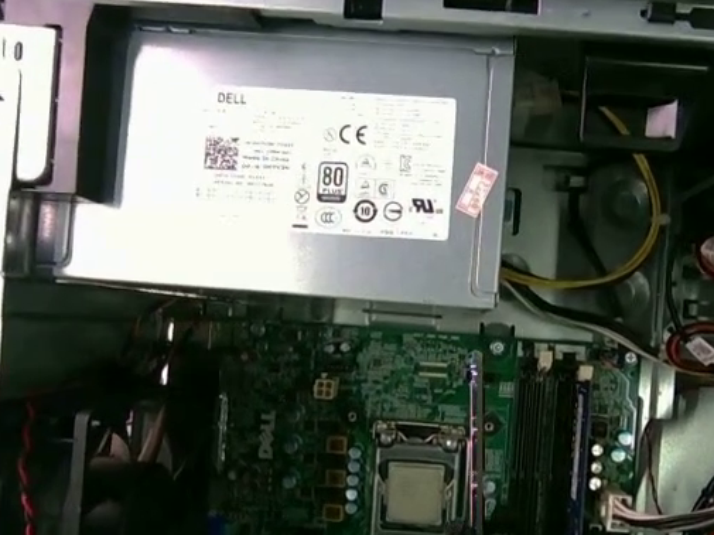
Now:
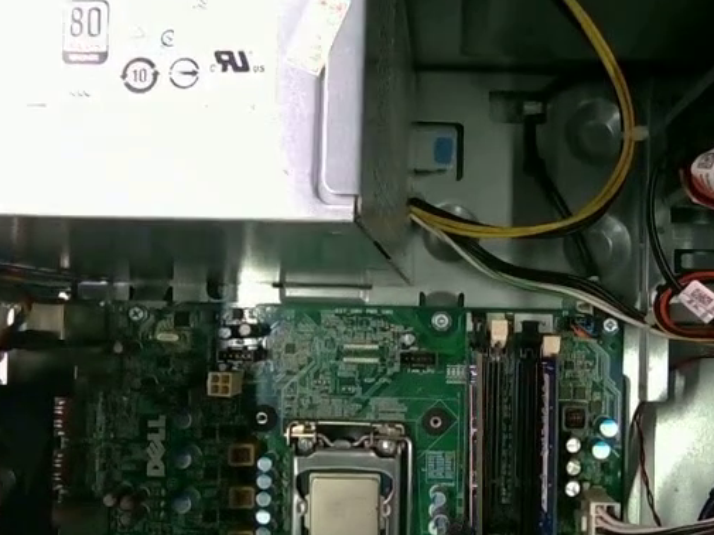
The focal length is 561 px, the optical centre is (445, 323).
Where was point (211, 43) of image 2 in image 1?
[410, 193]
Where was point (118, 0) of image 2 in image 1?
[353, 163]
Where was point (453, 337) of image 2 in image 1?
[505, 360]
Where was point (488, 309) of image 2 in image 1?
[535, 339]
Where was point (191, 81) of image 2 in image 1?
[397, 216]
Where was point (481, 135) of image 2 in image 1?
[534, 199]
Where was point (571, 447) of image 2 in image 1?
[595, 452]
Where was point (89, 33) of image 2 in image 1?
[335, 183]
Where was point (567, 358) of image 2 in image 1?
[595, 382]
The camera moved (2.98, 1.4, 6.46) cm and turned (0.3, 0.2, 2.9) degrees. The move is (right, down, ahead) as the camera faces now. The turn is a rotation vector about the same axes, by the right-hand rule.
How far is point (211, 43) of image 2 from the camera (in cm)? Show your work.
In image 1: (410, 193)
Lens distortion: small
Corrected for the turn = (410, 193) rotated by (-0.3, -0.2, -2.9) degrees = (402, 198)
Disparity in x = 402 - 211 = 191 px
Pixels from centre = 402 - 445 = -43 px
Depth = (focal length * move right - pixels from centre * move ahead) / disparity = (561 * 2.98 - (-43) * 6.46) / 191 = (1671.78 - (-277.78)) / 191 = 1949.56 / 191 = 10.2 cm
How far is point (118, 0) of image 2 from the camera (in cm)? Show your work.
In image 1: (353, 163)
Lens distortion: small
Corrected for the turn = (353, 163) rotated by (-0.3, -0.2, -2.9) degrees = (343, 171)
Disparity in x = 343 - 118 = 225 px
Pixels from centre = 343 - 445 = -102 px
Depth = (focal length * move right - pixels from centre * move ahead) / disparity = (561 * 2.98 - (-102) * 6.46) / 225 = (1671.78 - (-658.92)) / 225 = 2330.7 / 225 = 10.4 cm
